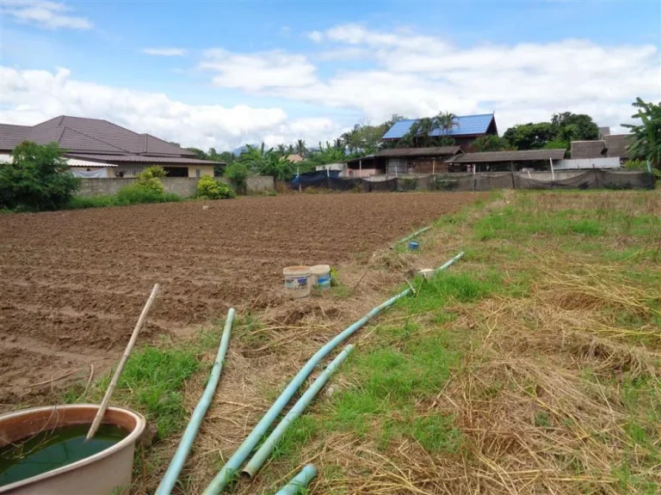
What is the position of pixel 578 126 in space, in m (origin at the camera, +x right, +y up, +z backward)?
(23.76, 11.57, -44.19)

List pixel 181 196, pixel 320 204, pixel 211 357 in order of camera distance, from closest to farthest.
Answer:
pixel 211 357 → pixel 320 204 → pixel 181 196

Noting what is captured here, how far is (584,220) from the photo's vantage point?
375 inches

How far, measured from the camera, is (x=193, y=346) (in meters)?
3.73

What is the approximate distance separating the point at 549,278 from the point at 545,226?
445 centimetres

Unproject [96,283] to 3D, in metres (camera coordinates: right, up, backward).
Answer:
(-2.97, -0.45, -5.88)

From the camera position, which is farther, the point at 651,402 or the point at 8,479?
the point at 651,402

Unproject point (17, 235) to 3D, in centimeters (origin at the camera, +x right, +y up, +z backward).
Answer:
(-687, 26, -1014)

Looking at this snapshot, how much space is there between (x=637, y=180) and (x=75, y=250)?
2353 centimetres

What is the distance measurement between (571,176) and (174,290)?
83.8 ft

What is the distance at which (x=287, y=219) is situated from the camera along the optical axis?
13.0 m

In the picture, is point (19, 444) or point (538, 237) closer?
point (19, 444)

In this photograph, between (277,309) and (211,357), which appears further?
(277,309)

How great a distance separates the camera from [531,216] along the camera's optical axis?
10.8m

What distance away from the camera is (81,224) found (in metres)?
12.1

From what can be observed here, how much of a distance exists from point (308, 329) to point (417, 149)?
3438 cm

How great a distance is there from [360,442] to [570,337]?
6.66 ft

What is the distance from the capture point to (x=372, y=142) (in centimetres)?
5059

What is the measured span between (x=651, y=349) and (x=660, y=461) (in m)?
1.50

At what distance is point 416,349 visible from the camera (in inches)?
140

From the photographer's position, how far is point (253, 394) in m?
3.01

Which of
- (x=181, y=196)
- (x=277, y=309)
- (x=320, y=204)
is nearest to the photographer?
(x=277, y=309)

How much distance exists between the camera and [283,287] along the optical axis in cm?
559
